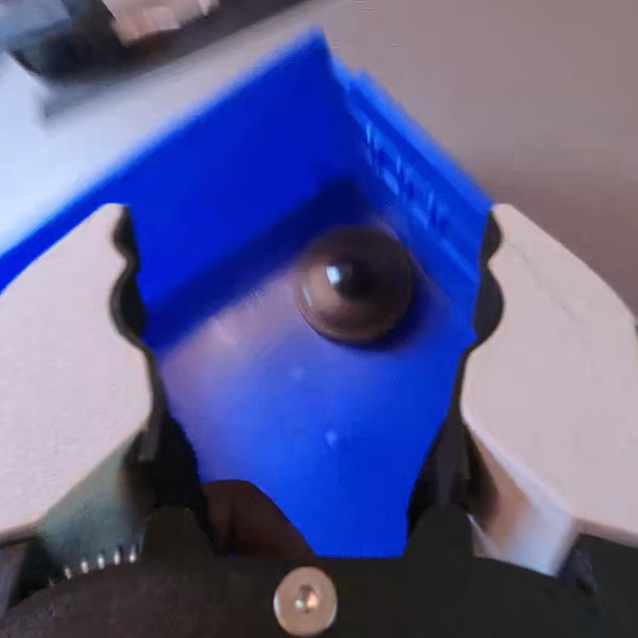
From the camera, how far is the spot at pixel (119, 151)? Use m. About 0.358 meters from the camera.
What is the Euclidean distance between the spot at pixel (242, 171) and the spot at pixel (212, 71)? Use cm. It's about 14.6 centimeters.
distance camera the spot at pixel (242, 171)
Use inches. Close to 10.5 inches.
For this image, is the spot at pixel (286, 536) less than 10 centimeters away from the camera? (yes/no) No.
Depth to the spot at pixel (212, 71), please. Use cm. That's 36.0 centimeters.
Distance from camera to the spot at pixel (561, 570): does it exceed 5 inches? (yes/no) No.
